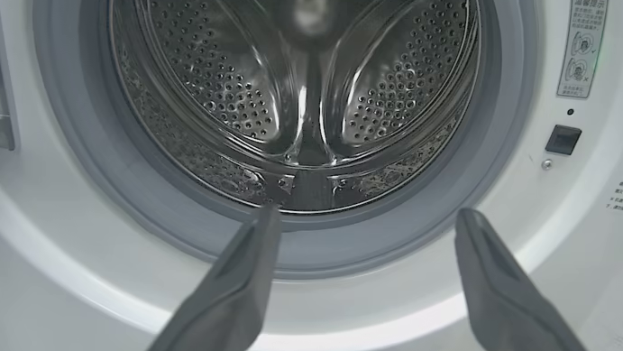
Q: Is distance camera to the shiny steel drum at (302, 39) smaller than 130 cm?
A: Yes
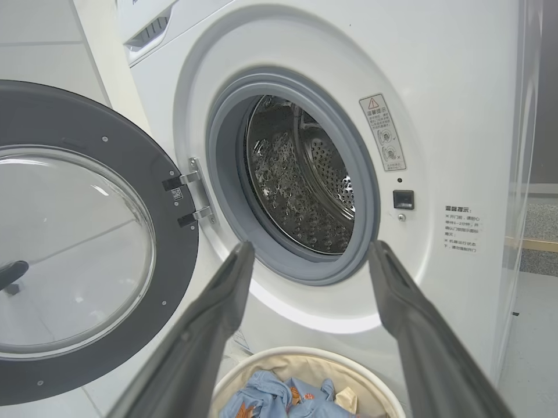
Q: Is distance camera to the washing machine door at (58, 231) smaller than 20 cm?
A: No
